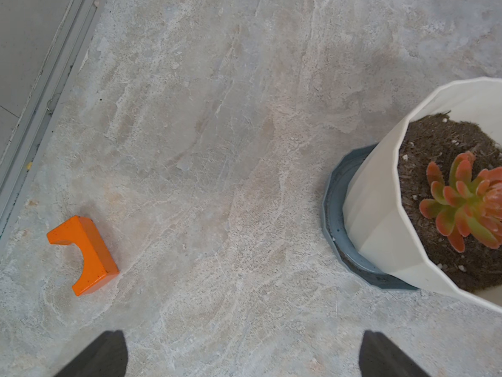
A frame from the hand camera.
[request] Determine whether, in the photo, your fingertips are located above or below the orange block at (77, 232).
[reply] below
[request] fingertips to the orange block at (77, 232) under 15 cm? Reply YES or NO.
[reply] NO
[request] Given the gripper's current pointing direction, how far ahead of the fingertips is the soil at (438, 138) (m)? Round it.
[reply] 0.15 m
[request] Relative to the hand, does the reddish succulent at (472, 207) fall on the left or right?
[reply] right
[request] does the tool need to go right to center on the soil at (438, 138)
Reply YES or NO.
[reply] YES
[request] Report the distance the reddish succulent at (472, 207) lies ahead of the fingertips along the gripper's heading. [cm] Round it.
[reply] 10 cm
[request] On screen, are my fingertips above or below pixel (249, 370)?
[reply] above
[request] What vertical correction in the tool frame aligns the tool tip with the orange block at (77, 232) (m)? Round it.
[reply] down: 0.07 m
